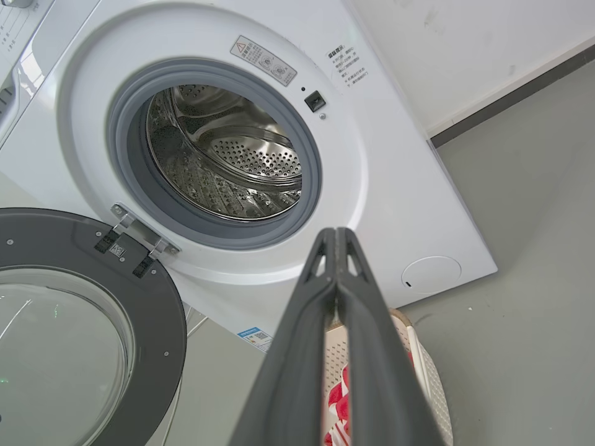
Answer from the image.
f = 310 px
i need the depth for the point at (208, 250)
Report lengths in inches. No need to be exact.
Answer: 25 in
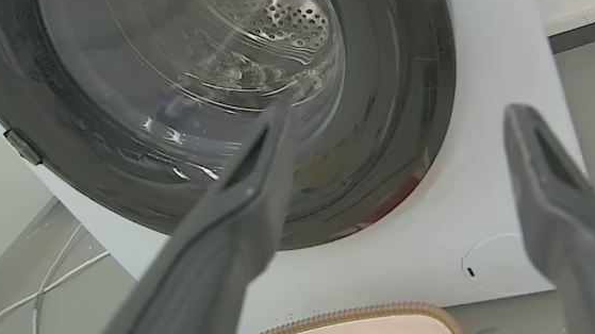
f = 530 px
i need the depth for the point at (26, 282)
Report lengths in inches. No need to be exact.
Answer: 56 in
